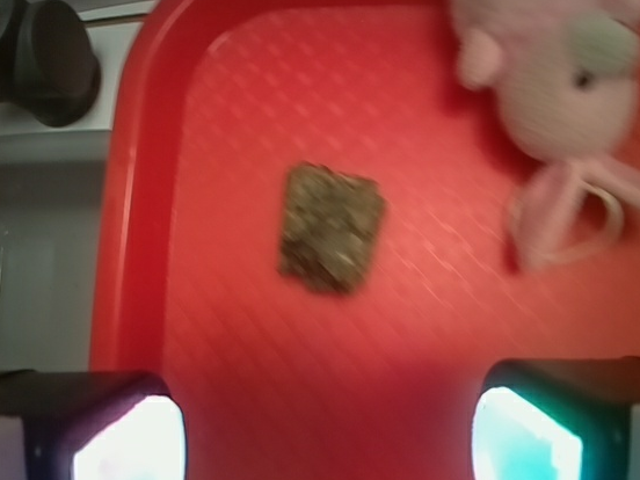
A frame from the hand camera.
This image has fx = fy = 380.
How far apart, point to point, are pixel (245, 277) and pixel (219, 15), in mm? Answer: 93 mm.
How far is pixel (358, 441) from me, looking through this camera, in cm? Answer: 11.8 cm.
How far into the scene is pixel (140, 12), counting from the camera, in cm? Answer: 14.7 cm.
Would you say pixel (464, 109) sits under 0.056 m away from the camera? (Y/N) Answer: N.
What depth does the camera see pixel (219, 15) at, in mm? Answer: 135 mm.
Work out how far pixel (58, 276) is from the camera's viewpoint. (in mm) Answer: 149 mm.
